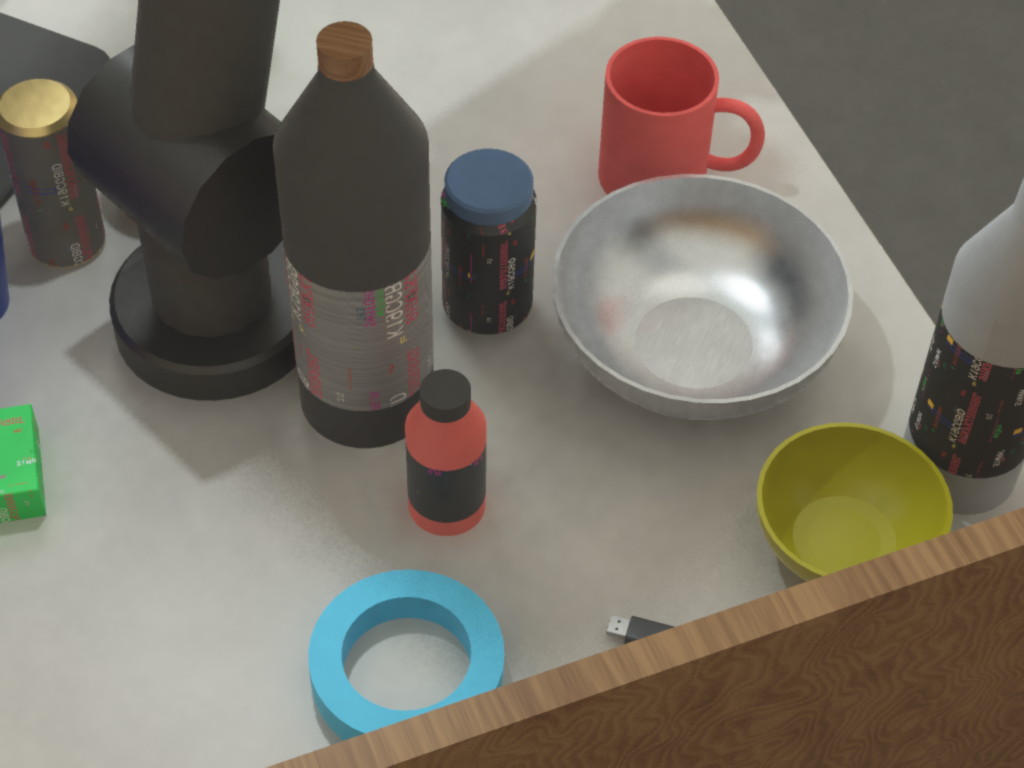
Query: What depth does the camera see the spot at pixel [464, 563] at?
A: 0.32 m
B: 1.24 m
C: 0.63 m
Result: B
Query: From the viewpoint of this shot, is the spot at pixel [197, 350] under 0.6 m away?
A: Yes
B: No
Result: B
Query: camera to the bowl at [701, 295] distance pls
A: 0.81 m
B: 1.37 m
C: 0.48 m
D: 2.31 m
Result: B
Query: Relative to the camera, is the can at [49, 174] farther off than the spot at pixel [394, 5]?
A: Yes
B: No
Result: B
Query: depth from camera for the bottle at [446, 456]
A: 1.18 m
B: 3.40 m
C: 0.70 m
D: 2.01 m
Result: A
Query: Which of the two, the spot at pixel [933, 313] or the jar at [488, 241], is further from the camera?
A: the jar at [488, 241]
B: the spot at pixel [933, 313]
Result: B
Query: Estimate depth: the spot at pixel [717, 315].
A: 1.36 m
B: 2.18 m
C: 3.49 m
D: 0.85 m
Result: A
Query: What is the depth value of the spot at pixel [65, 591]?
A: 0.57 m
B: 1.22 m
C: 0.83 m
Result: B
